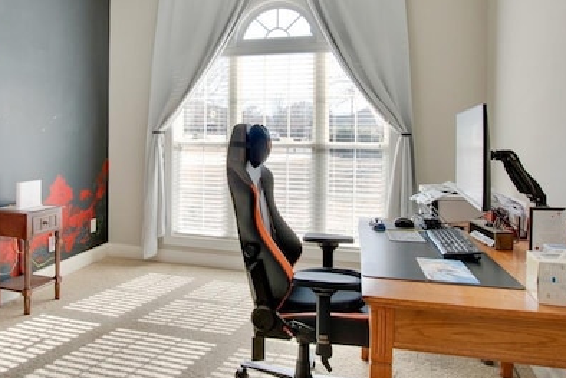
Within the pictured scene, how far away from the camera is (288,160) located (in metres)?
3.96

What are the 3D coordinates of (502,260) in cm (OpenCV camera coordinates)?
(84, 27, 187)

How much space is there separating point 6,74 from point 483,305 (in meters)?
3.25

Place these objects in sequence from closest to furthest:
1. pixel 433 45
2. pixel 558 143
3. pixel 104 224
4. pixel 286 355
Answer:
pixel 558 143
pixel 286 355
pixel 433 45
pixel 104 224

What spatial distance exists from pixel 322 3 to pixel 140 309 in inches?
109

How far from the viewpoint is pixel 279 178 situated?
3996 mm

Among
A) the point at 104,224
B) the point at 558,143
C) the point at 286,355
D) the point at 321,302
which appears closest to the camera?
the point at 321,302

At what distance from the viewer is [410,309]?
140 cm

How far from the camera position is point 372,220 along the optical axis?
2598 millimetres

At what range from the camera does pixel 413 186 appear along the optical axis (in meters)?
3.63

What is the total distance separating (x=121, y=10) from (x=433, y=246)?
11.9 ft

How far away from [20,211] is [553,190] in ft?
10.3

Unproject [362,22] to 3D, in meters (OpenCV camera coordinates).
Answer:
(0.65, -1.38, 3.61)

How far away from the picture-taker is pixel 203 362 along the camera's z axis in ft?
8.17

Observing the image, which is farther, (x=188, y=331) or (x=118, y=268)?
(x=118, y=268)

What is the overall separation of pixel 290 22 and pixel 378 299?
10.0 feet

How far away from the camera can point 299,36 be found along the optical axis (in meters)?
3.82

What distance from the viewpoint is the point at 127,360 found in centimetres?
248

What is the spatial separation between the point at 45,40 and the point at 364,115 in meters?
2.70

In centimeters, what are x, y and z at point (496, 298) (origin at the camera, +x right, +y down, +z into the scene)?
(63, 32, 143)

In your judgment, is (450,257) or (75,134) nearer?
(450,257)

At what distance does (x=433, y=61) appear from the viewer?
3.61 m

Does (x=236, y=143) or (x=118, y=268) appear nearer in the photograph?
(x=236, y=143)
